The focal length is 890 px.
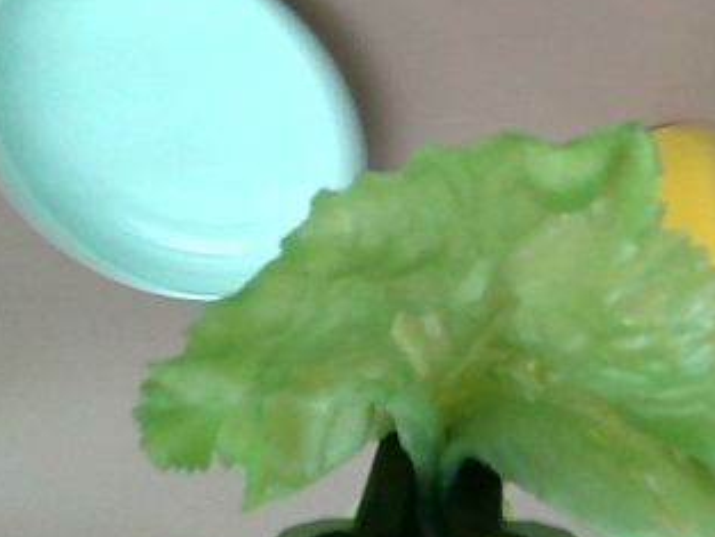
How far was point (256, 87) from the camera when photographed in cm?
43.9

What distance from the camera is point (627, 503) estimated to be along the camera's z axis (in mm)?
137

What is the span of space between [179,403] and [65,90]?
14.38 inches

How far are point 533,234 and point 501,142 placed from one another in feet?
0.06

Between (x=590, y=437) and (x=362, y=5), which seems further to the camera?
(x=362, y=5)

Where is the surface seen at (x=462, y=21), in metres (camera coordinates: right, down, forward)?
(0.047, -0.112, 0.390)

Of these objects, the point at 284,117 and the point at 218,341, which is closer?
the point at 218,341

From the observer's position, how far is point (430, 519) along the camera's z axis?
142 millimetres

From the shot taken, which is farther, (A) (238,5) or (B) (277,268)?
(A) (238,5)

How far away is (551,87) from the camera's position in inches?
15.55

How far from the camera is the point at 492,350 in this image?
0.486ft

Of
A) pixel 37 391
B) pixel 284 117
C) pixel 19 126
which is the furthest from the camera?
pixel 37 391

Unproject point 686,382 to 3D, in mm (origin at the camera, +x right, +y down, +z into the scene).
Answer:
(53, 19, 140)

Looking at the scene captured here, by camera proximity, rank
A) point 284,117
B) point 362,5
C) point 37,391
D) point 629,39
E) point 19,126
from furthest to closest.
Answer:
1. point 37,391
2. point 19,126
3. point 284,117
4. point 362,5
5. point 629,39

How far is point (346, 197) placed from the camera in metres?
0.16

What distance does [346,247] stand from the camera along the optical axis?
0.15 metres

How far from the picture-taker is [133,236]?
514 mm

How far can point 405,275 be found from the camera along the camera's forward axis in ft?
0.50

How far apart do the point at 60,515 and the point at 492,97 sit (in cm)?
49.0

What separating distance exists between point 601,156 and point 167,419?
0.08 m

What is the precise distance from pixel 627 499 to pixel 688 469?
0.035 ft

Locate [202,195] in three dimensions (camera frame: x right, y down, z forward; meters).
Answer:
(-0.081, -0.040, 0.491)

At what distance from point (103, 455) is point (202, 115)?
0.991 feet
